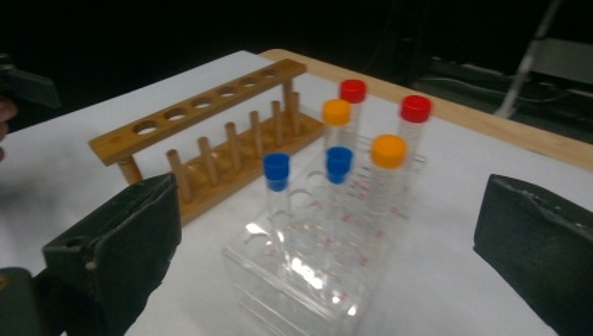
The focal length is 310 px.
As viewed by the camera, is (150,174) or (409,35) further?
(409,35)

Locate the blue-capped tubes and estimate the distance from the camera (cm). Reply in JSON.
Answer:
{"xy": [276, 168], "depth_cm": 17.6}

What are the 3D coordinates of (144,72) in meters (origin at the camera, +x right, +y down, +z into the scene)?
(-0.517, -0.326, 1.034)

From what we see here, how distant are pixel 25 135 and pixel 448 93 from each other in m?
1.87

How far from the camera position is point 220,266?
0.845ft

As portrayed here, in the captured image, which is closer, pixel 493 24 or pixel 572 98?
pixel 572 98

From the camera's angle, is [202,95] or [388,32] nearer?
[202,95]

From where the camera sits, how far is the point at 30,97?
28.3 cm

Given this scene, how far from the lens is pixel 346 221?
0.20 meters

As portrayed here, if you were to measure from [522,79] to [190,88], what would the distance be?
1.54 metres

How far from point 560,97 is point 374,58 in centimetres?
106.0

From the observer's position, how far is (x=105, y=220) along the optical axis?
6.2 centimetres

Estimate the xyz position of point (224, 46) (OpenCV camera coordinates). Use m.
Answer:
(-0.320, -0.540, 1.356)

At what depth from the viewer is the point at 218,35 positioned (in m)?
1.31

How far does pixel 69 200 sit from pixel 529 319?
43.0 centimetres

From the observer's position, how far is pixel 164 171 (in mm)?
356

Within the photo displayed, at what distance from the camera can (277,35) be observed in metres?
1.67

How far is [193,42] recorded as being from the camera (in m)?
1.20
